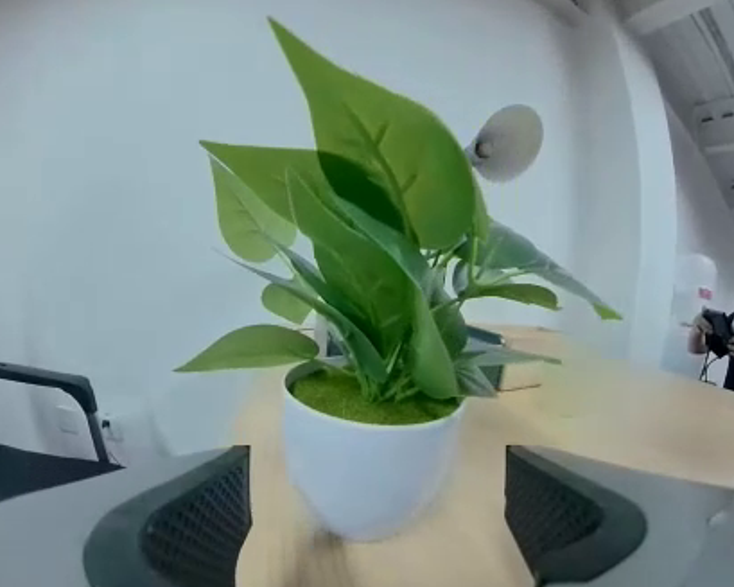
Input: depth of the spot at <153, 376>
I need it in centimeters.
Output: Its depth is about 64.0 centimeters.
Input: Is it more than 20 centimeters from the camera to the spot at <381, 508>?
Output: no
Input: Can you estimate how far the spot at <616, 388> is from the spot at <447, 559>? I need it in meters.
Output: That's roughly 0.484 meters.
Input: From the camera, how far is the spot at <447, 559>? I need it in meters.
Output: Its depth is about 0.096 meters.
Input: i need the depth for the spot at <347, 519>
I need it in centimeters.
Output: It's 10.7 centimeters away.
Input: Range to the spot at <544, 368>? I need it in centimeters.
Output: Roughly 36.0 centimeters.
